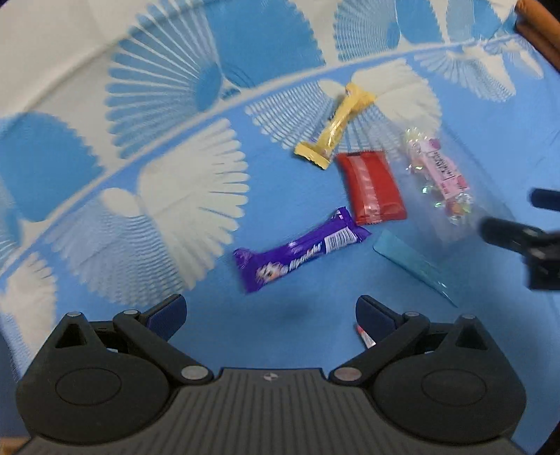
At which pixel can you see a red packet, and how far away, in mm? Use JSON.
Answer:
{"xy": [373, 188], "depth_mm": 271}

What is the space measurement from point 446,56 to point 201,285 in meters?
0.58

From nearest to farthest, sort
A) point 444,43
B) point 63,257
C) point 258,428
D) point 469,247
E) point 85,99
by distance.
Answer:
1. point 258,428
2. point 85,99
3. point 469,247
4. point 63,257
5. point 444,43

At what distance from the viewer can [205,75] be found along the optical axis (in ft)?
0.78

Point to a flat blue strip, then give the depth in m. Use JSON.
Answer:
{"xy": [410, 261], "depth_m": 0.244}

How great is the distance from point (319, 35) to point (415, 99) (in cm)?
17.6

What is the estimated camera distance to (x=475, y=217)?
0.24 m

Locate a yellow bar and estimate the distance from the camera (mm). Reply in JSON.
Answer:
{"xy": [336, 127], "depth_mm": 298}

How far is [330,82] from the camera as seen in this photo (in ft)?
0.98

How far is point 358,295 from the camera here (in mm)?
242

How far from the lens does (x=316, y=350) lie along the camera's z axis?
230 millimetres

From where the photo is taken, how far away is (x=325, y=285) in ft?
0.83

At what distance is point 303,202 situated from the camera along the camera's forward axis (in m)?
0.29

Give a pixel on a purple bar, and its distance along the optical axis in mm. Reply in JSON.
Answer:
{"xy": [298, 250], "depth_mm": 258}

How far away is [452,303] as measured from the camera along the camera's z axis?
8.62 inches

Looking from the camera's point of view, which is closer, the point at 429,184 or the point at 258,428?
the point at 258,428

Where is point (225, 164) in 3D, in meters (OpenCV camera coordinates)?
(-0.057, -0.081, 0.295)

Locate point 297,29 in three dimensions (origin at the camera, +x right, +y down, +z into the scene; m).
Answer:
(0.027, -0.243, 0.238)

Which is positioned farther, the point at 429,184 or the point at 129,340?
the point at 429,184

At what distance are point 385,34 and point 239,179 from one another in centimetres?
31.0

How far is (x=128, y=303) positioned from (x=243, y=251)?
0.509ft

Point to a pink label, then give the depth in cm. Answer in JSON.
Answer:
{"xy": [438, 174], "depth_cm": 26.6}
